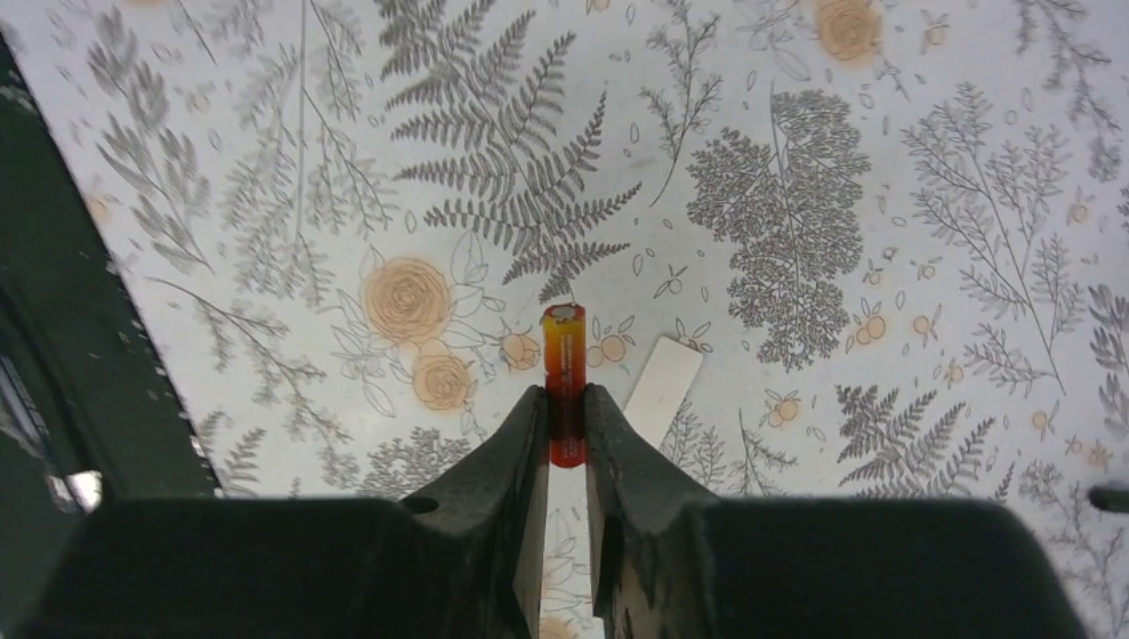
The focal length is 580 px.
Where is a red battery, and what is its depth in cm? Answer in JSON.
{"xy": [565, 380], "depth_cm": 13.7}
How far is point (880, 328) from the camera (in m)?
0.29
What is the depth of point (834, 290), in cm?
28.1
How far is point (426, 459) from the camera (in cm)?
27.7
